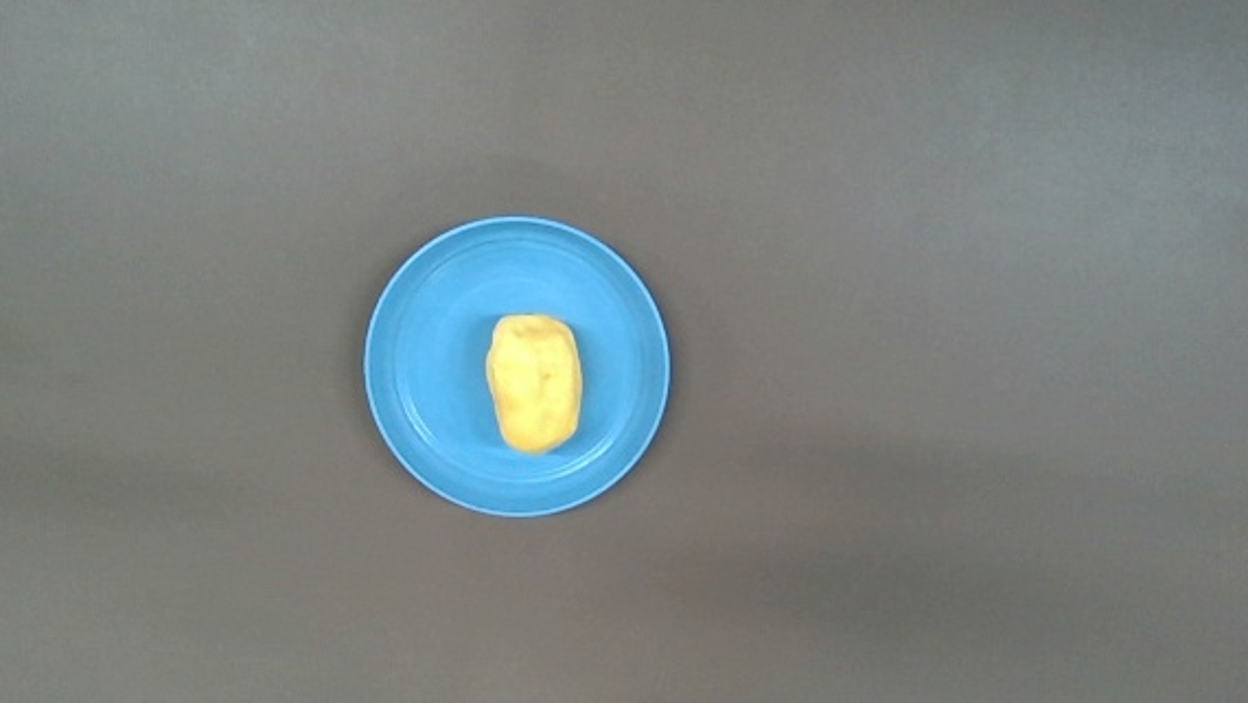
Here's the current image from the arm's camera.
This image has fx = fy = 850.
**Answer false or true: the potato would be the shorter one if set beside the plate @ [417, 373].**
true

**Is the statement that the plate @ [417, 373] outsizes the potato in real life untrue?**
no

**If the arm reached for the image centre instead of the plate @ [417, 373], which way would it need to shift to reach the plate @ [417, 373], right or left?**
left

